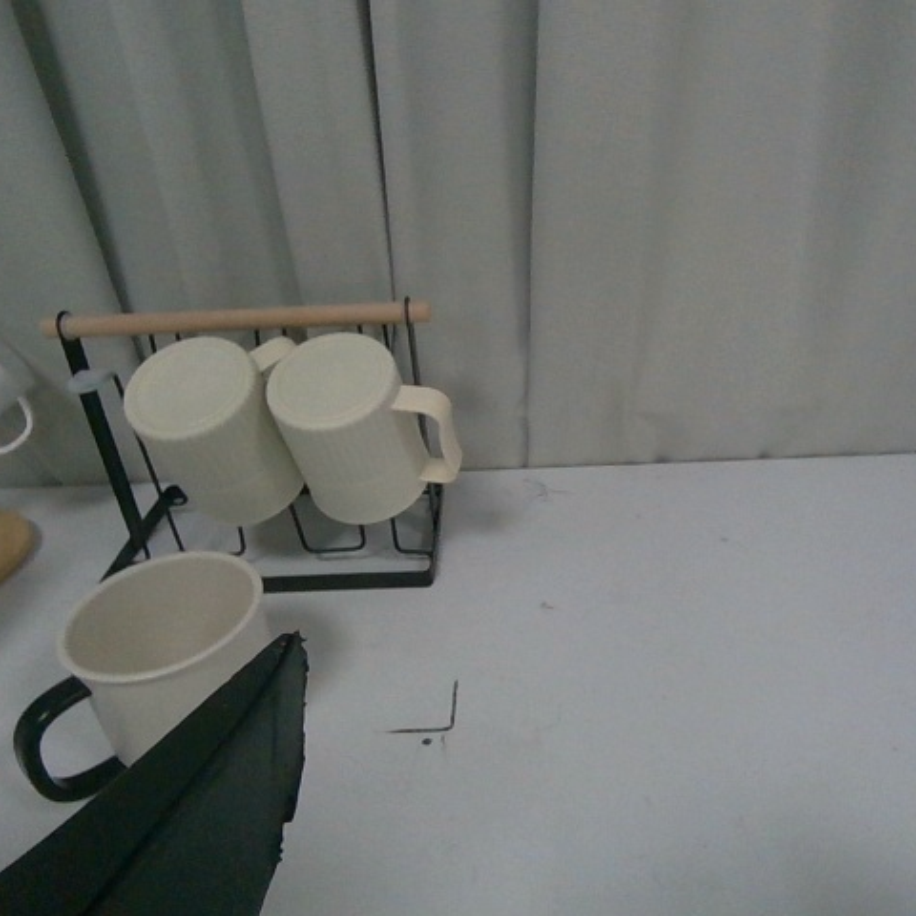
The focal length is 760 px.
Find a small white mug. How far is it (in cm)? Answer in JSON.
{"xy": [193, 399], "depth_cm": 42.4}
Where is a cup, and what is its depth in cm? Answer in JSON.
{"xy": [172, 624], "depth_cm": 41.9}
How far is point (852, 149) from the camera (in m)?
0.492
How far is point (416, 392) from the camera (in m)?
0.438
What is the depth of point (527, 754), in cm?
40.2
